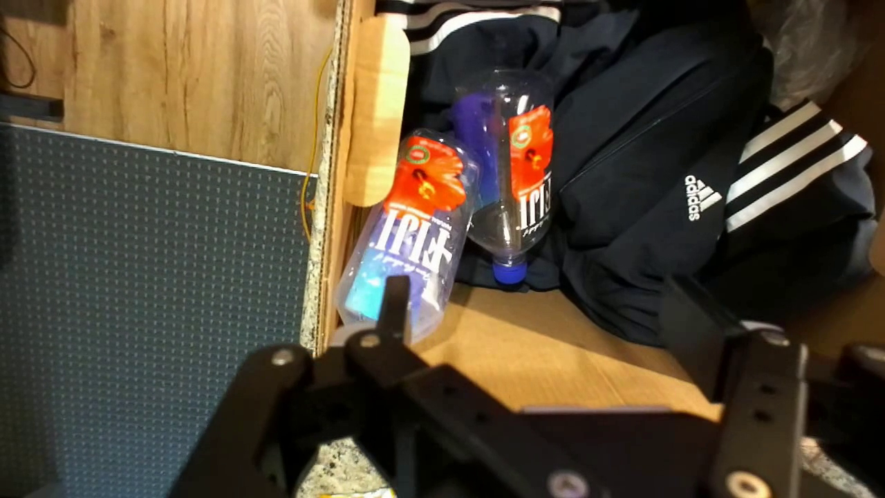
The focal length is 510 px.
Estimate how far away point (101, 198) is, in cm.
136.6
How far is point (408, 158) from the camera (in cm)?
33.1
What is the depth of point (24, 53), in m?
1.241
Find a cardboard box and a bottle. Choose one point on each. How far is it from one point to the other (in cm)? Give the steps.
Cardboard box: pixel (517, 339), depth ≈ 40.4 cm
Bottle: pixel (413, 237), depth ≈ 30.2 cm
Difference in the image plane ≈ 11.0 cm
Depth difference = 40.4 - 30.2 = 10.2 cm
Total distance = √(difference in the image plane² + depth difference²) = √(11.0² + 10.2²) = 15.0 cm
